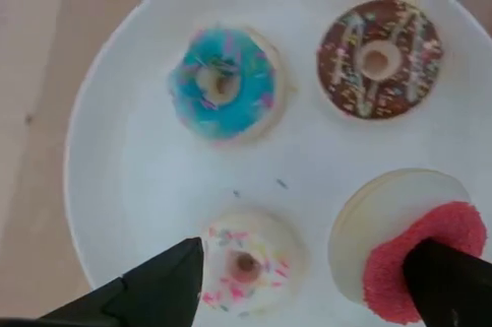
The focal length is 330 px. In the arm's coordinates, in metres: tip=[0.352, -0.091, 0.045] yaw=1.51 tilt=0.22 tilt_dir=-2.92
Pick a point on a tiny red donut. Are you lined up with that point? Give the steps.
Tiny red donut: at (386, 274)
Spot straight below the gripper: (297, 210)
Error right in the image ≈ 0.025 m
Error up in the image ≈ -0.006 m
Image right, in the arm's axes = (cos(yaw), sin(yaw)) = (cos(1.51), sin(1.51)) = (0.061, 0.998)
Image up, in the arm's axes = (-sin(yaw), cos(yaw)) = (-0.998, 0.061)
Move = error right × image right + error up × image up = 0.025 × (0.061, 0.998) + (-0.006) × (-0.998, 0.061) = (0.008, 0.025) m
Target = tip + move = (0.352, -0.091) + (0.008, 0.025) = (0.360, -0.066) m
Length of the move = √(0.008² + 0.025²) = 0.026 m
Lined up (within 0.02 m)? 0.026 ≥ 0.02, so no
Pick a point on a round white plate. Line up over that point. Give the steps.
Round white plate: at (115, 152)
Spot straight below the gripper: (297, 210)
Error right in the image ≈ -0.086 m
Error up in the image ≈ 0.029 m
Image right, in the arm's axes = (cos(yaw), sin(yaw)) = (cos(1.51), sin(1.51)) = (0.061, 0.998)
Image up, in the arm's axes = (-sin(yaw), cos(yaw)) = (-0.998, 0.061)
Move = error right × image right + error up × image up = -0.086 × (0.061, 0.998) + 0.029 × (-0.998, 0.061) = (-0.034, -0.084) m
Target = tip + move = (0.352, -0.091) + (-0.034, -0.084) = (0.318, -0.175) m
Length of the move = √((-0.034)² + (-0.084)²) = 0.091 m
Lined up before moving (within 0.02 m)? 0.091 ≥ 0.02, so no
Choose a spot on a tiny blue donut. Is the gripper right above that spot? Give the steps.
Tiny blue donut: at (222, 86)
Spot straight below the gripper: (297, 210)
Error right in the image ≈ -0.034 m
Error up in the image ≈ 0.057 m
Image right, in the arm's axes = (cos(yaw), sin(yaw)) = (cos(1.51), sin(1.51)) = (0.061, 0.998)
Image up, in the arm's axes = (-sin(yaw), cos(yaw)) = (-0.998, 0.061)
Move = error right × image right + error up × image up = -0.034 × (0.061, 0.998) + 0.057 × (-0.998, 0.061) = (-0.059, -0.030) m
Target = tip + move = (0.352, -0.091) + (-0.059, -0.030) = (0.293, -0.121) m
Length of the move = √((-0.059)² + (-0.030)²) = 0.066 m
Lined up (within 0.02 m)? 0.066 ≥ 0.02, so no
